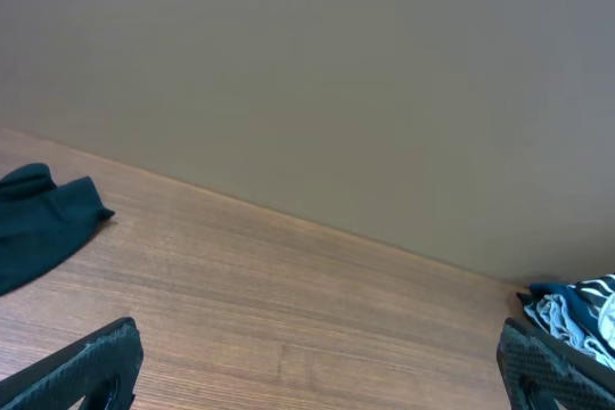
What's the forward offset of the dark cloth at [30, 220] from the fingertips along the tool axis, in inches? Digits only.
11
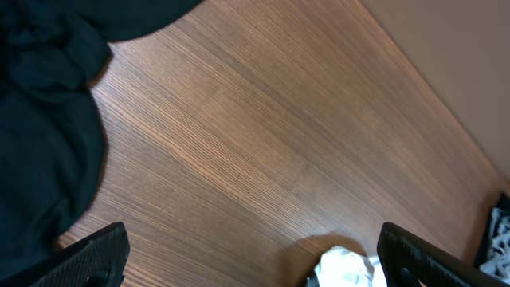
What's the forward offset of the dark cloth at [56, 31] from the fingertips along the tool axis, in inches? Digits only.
7
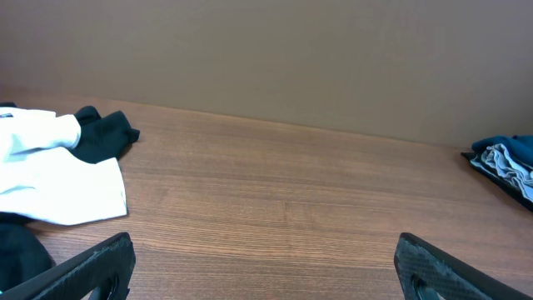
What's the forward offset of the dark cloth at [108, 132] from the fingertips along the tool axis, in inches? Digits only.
13
